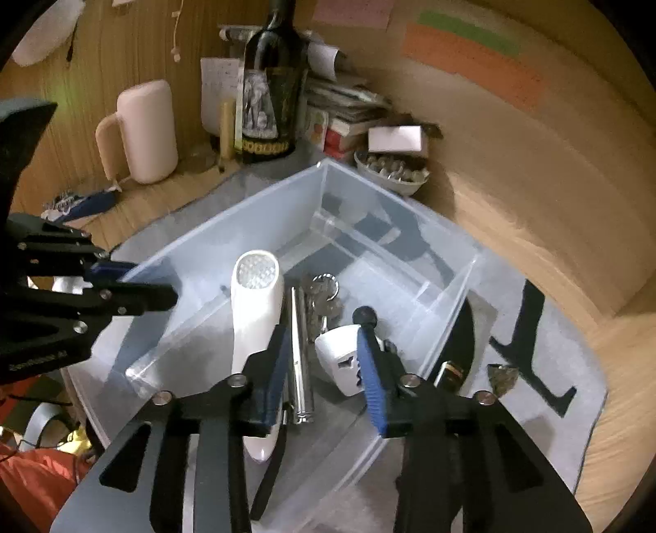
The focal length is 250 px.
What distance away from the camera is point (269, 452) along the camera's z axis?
12.4 centimetres

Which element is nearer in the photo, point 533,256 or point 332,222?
point 332,222

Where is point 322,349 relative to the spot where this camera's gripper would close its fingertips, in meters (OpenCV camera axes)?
(-0.001, 0.012, 0.026)

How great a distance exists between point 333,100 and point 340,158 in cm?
8.5

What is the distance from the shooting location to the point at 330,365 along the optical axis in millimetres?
149

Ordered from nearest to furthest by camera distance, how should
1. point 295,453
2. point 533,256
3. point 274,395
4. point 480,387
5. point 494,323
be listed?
point 274,395
point 295,453
point 480,387
point 494,323
point 533,256

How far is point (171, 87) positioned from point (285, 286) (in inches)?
14.49

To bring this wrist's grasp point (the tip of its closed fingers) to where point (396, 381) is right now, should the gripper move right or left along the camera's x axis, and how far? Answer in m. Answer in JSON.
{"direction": "right", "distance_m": 0.024}

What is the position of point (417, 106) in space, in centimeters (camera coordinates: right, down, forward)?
(14.2, -24.5, 29.7)

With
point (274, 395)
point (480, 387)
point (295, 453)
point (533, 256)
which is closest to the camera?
point (274, 395)

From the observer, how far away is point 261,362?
8.9 cm

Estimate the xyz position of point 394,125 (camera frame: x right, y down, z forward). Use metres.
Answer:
(0.094, -0.188, 0.276)

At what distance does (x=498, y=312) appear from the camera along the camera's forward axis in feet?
0.776

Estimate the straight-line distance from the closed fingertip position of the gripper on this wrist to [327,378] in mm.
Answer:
63

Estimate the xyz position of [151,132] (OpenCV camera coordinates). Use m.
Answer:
(-0.233, -0.191, 0.248)

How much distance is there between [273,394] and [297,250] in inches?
7.19

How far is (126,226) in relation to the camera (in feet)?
0.814

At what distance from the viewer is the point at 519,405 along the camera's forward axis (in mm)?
169

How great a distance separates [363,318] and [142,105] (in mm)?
363

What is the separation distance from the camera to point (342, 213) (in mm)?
248

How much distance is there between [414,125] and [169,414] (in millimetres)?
351

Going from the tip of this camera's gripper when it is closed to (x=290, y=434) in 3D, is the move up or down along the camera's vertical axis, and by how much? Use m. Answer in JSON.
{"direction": "down", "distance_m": 0.074}

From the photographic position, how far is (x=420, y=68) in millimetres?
253

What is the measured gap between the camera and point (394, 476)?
0.432ft

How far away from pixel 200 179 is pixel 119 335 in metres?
0.252

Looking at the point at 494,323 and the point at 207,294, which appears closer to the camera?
the point at 207,294

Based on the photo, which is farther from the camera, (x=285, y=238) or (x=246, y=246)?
(x=285, y=238)
